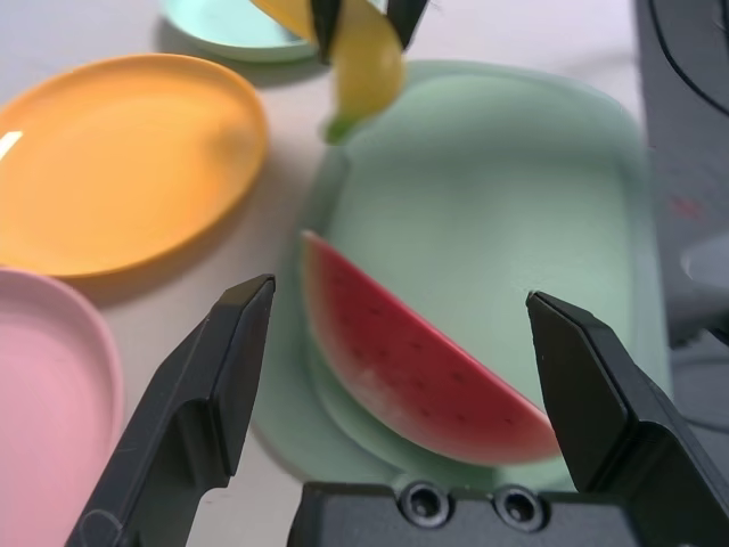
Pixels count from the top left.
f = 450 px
* **the surface at [653, 342] range from camera:** 8.8 in.
* **viewer distance to the surface at [447, 283]:** 9.7 in.
* **the surface at [382, 394] depth (from camera):** 7.3 in.
* **the surface at [100, 458] / the surface at [382, 394] distance:** 5.0 in.
